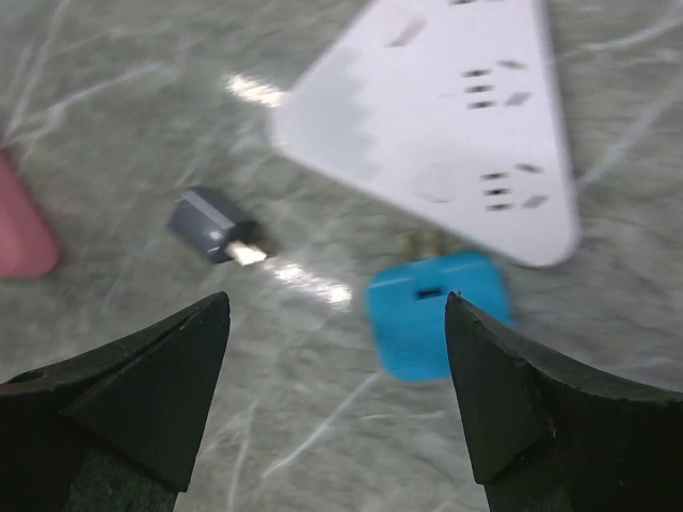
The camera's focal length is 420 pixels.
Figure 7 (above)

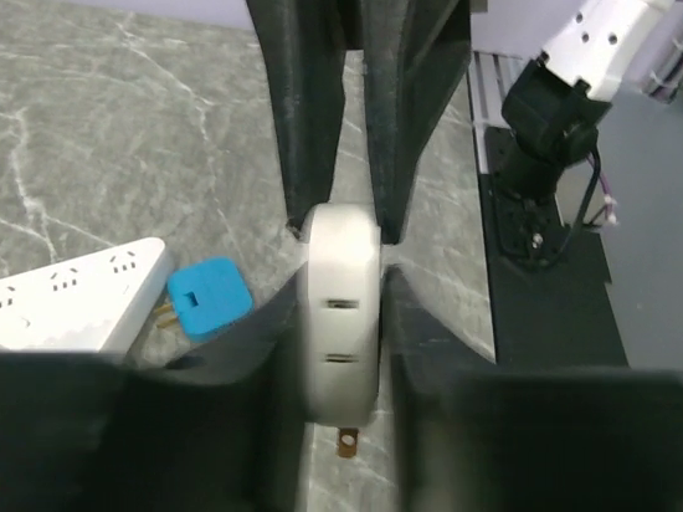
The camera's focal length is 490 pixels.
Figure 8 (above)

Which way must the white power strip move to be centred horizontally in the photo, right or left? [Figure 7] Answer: left
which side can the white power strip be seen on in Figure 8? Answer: left
